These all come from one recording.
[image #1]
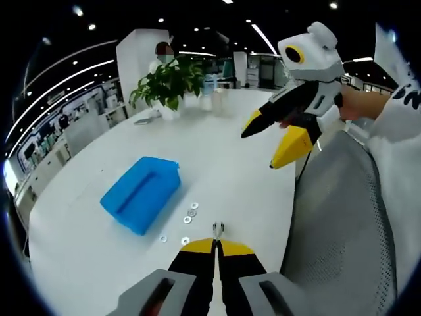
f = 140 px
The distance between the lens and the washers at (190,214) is 25.4 cm.
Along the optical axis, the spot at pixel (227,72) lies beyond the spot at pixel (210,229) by 134.4 cm.
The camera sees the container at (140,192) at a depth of 29.4 cm.
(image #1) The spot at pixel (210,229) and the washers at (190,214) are 5.0 cm apart.
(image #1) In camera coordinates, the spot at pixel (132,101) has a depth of 54.9 cm.
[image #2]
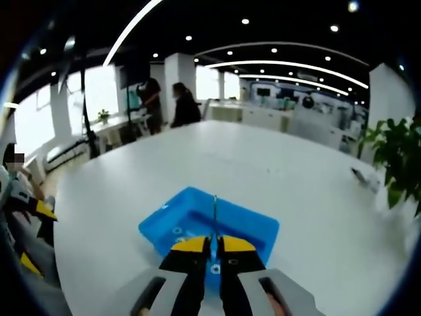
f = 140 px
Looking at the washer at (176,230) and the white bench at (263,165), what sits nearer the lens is the washer.
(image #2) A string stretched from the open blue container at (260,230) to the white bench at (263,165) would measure 28.1 cm.
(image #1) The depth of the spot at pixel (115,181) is 33.9 cm.
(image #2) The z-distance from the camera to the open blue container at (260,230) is 19.4 cm.
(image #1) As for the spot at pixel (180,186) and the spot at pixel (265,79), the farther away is the spot at pixel (265,79).
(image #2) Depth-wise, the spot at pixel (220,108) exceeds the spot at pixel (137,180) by 292.7 cm.
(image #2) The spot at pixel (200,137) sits 69.4 cm from the camera.
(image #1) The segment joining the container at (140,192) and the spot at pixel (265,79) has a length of 687.8 cm.
